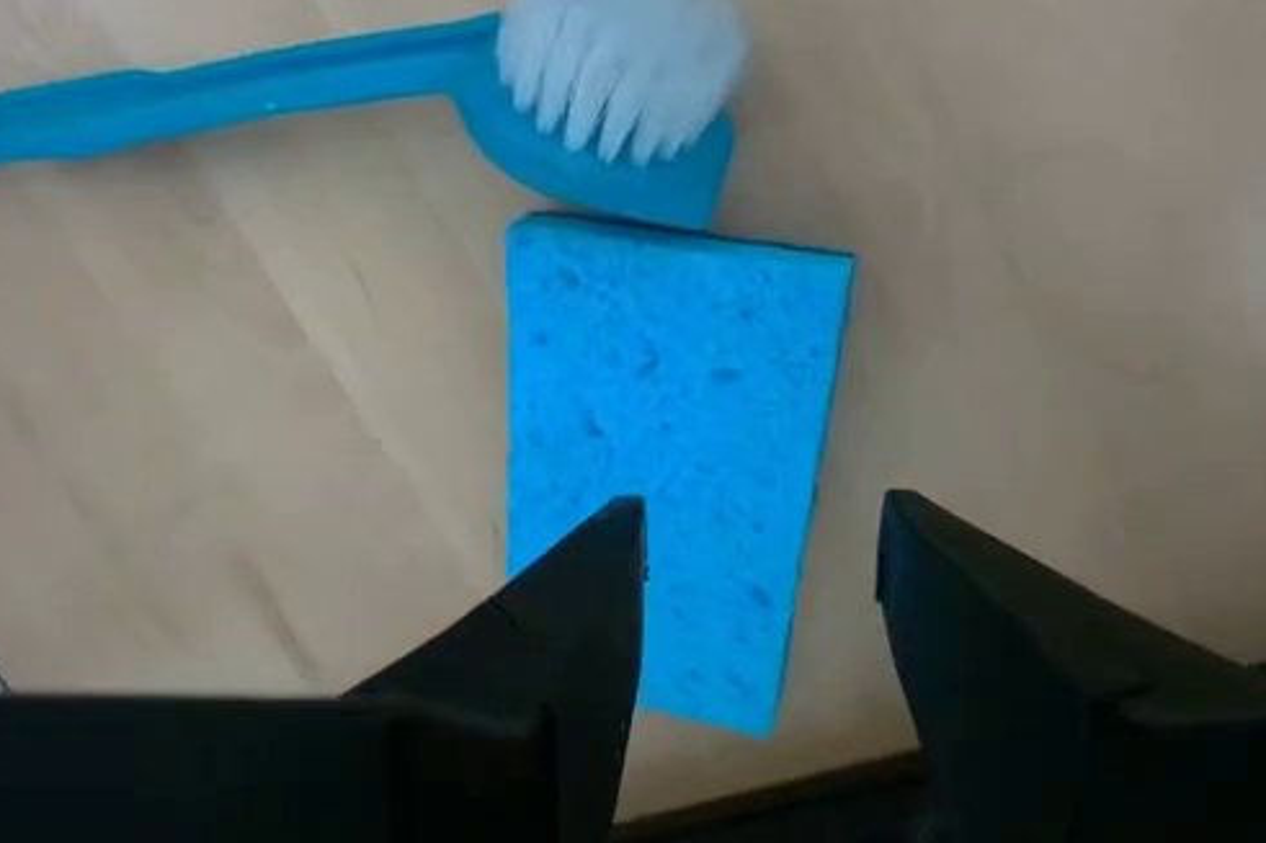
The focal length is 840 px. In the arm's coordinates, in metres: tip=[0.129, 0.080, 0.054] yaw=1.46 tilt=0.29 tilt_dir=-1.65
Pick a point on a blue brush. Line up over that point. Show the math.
Blue brush: at (310, 81)
Spot straight below the gripper: (809, 397)
Offset right in the image ≈ -0.090 m
Offset up in the image ≈ 0.054 m
Image right, in the arm's axes = (cos(yaw), sin(yaw)) = (cos(1.46), sin(1.46)) = (0.111, 0.994)
Image up, in the arm's axes = (-sin(yaw), cos(yaw)) = (-0.994, 0.111)
Move = offset right × image right + offset up × image up = -0.090 × (0.111, 0.994) + 0.054 × (-0.994, 0.111) = (-0.064, -0.083) m
Goal = tip + move = (0.129, 0.080) + (-0.064, -0.083) = (0.065, -0.003) m
Length of the move = √((-0.064)² + (-0.083)²) = 0.105 m
Lined up before moving (within 0.02 m)? 0.105 ≥ 0.02, so no
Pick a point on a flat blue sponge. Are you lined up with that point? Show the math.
Flat blue sponge: at (666, 442)
Spot straight below the gripper: (809, 397)
Offset right in the image ≈ -0.027 m
Offset up in the image ≈ -0.012 m
Image right, in the arm's axes = (cos(yaw), sin(yaw)) = (cos(1.46), sin(1.46)) = (0.111, 0.994)
Image up, in the arm's axes = (-sin(yaw), cos(yaw)) = (-0.994, 0.111)
Move = offset right × image right + offset up × image up = -0.027 × (0.111, 0.994) + (-0.012) × (-0.994, 0.111) = (0.009, -0.028) m
Goal = tip + move = (0.129, 0.080) + (0.009, -0.028) = (0.138, 0.052) m
Length of the move = √(0.009² + (-0.028)²) = 0.029 m
Lined up (within 0.02 m)? 0.029 ≥ 0.02, so no
